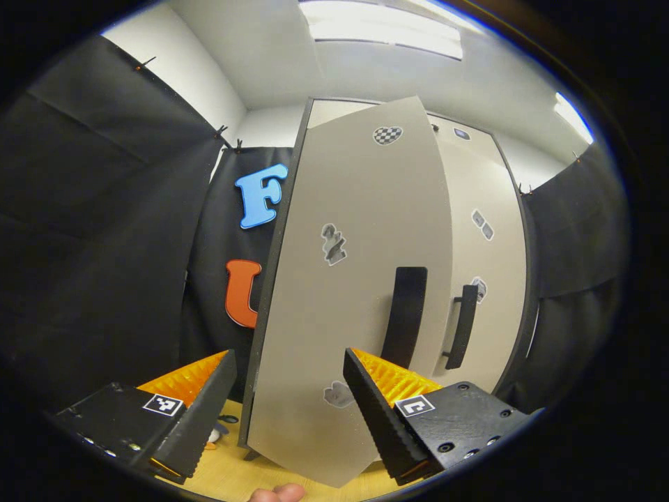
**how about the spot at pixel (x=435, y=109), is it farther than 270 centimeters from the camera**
no

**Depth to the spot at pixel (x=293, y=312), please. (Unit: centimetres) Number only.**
31.4

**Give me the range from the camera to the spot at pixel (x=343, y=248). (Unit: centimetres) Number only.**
30.9

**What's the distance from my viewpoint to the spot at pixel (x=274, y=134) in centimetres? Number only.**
169.5

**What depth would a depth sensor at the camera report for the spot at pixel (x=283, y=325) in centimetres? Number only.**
31.3

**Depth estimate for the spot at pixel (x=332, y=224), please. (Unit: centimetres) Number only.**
32.6

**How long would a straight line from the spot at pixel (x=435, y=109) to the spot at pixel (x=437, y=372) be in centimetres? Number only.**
230.3

